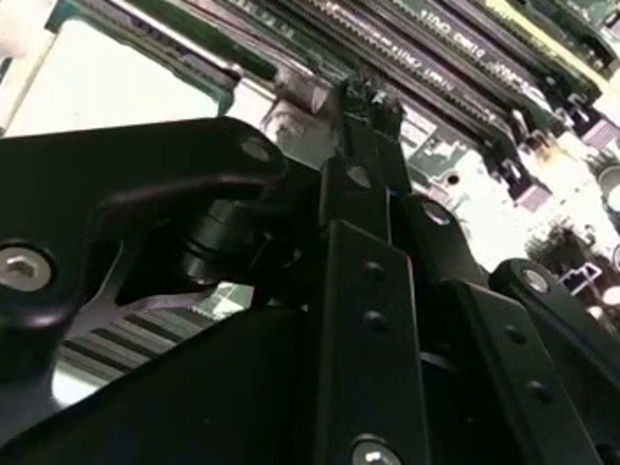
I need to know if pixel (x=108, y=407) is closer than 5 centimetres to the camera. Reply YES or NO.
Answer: NO
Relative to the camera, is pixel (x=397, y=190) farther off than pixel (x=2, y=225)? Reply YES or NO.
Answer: YES
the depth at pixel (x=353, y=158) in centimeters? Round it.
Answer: 13
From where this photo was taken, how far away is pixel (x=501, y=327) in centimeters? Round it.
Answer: 10
